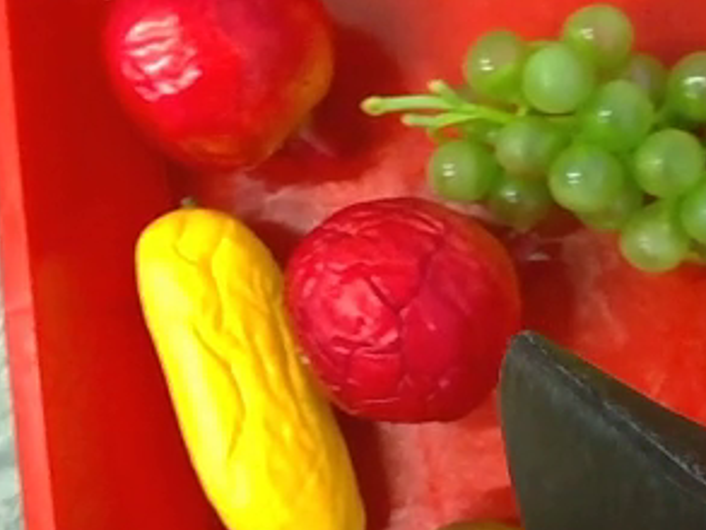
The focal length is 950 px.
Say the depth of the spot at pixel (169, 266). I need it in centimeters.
30.1 centimeters or so.
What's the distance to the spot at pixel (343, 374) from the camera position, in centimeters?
26.6 centimeters.
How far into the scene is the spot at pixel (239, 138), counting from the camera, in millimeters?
Roughly 293 millimeters.
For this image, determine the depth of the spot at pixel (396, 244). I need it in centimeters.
26.0 centimeters or so.
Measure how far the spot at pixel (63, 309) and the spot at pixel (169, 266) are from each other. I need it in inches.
Around 1.4 inches.
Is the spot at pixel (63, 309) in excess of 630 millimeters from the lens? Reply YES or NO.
NO.
